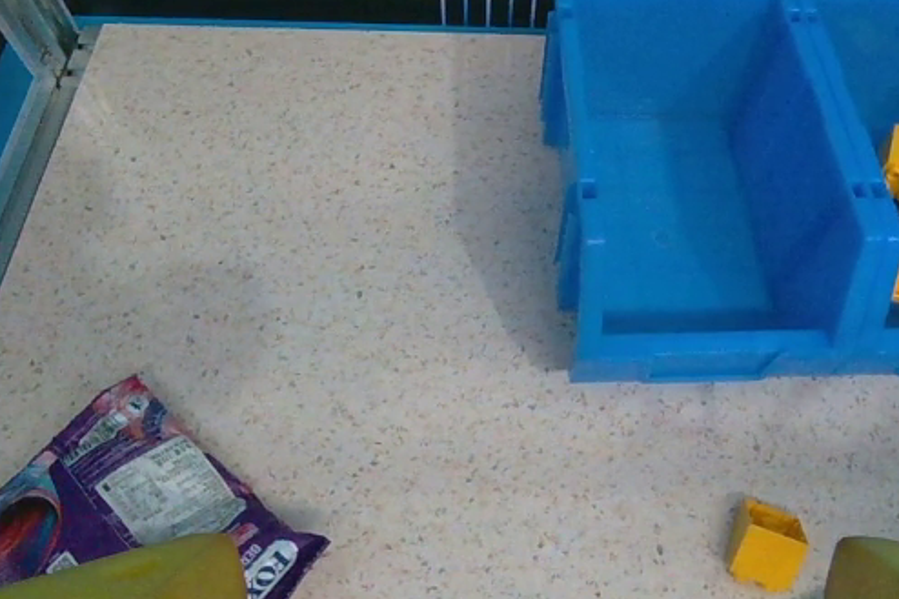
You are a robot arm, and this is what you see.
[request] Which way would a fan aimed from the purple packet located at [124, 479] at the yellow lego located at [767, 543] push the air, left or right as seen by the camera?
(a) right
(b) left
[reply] (a) right
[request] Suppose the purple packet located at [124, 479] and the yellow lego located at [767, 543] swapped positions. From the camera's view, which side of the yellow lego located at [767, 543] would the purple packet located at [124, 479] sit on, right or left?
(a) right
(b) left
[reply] (a) right
